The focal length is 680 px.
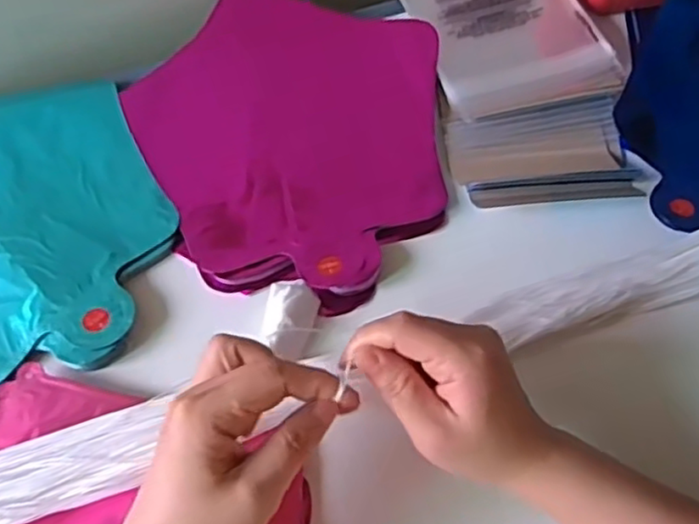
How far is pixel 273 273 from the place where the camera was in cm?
43.7

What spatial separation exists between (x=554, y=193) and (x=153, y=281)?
0.890 ft

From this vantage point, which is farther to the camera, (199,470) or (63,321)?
(63,321)

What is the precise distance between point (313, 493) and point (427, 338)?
0.450ft

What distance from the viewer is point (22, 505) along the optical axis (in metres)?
0.366

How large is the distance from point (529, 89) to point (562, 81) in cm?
2.6

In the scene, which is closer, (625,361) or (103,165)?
(625,361)

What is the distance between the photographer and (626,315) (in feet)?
1.341

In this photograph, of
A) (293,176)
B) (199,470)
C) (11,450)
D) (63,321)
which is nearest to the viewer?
(199,470)

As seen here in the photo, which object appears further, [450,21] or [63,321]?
[450,21]

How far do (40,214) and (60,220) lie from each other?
1.5cm

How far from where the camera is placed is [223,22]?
0.539m

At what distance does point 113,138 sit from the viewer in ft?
1.628

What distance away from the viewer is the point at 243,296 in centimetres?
44.2

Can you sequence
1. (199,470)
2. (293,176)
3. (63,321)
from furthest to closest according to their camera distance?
(293,176) > (63,321) > (199,470)

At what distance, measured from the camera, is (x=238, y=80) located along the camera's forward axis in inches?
20.32

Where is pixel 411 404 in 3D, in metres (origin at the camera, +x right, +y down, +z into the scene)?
(0.029, 0.065, 0.304)

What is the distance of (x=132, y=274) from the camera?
1.462ft

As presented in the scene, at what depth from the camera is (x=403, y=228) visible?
1.507 ft

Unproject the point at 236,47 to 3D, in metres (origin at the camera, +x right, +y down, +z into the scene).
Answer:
(-0.082, -0.159, 0.528)

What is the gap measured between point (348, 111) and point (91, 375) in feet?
0.817

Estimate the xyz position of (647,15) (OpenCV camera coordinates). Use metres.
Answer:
(0.231, -0.190, 0.513)

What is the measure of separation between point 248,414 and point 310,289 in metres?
0.143
